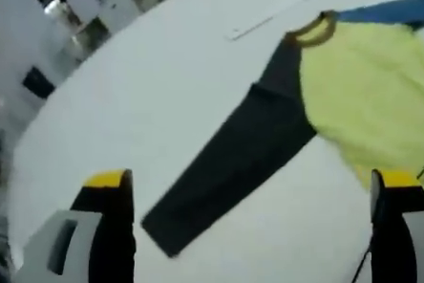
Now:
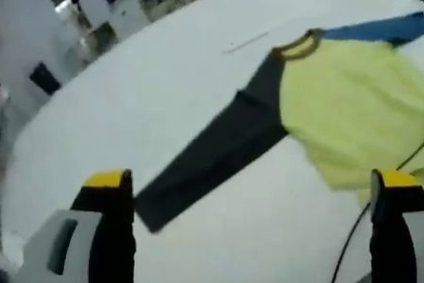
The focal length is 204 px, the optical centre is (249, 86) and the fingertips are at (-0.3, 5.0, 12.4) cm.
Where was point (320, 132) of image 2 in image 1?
[350, 128]
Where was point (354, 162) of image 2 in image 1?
[390, 160]
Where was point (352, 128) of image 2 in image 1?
[383, 122]
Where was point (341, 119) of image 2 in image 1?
[371, 111]
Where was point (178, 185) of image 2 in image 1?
[193, 200]
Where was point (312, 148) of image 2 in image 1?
[346, 147]
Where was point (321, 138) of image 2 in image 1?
[352, 134]
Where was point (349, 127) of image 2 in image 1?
[380, 121]
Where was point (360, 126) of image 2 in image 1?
[391, 119]
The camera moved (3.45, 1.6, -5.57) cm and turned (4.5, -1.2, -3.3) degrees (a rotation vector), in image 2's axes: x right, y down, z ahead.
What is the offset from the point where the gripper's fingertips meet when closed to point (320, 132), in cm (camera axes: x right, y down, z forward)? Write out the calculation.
Match in image 1: (350, 128)
Lens distortion: too large to triangulate
Depth ≈ 30.9 cm
Right of the camera ≈ 11.4 cm
Down from the camera ≈ 7.4 cm
Offset = (right, down, depth) - fingertips = (11.4, 7.4, 30.9) - (-0.3, 5.0, 12.4) = (11.7, 2.4, 18.5) cm
Would the fingertips close on that exact spot? no
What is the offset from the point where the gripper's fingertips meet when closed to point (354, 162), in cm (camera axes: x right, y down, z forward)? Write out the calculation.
Match in image 1: (390, 160)
Lens distortion: too large to triangulate
Depth ≈ 25.7 cm
Right of the camera ≈ 15.5 cm
Down from the camera ≈ 11.1 cm
Offset = (right, down, depth) - fingertips = (15.5, 11.1, 25.7) - (-0.3, 5.0, 12.4) = (15.8, 6.1, 13.3) cm
Would the fingertips close on that exact spot? no
